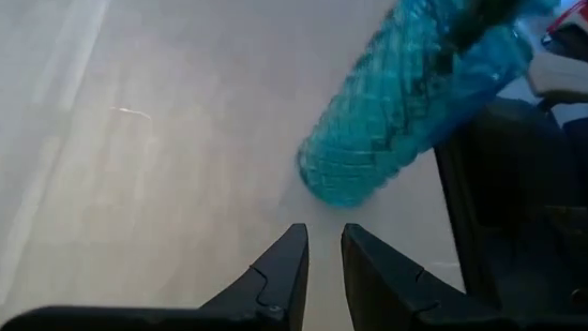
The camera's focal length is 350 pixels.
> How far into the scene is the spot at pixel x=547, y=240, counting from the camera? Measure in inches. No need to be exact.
Close to 21 in.
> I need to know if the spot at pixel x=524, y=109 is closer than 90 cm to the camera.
Yes.
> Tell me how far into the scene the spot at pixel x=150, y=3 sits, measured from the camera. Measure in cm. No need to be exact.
25 cm.
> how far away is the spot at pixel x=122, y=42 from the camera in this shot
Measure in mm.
Depth: 222 mm.
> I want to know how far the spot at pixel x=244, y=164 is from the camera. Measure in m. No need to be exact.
About 0.21 m from the camera.
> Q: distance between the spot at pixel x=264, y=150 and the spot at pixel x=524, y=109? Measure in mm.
approx 616 mm
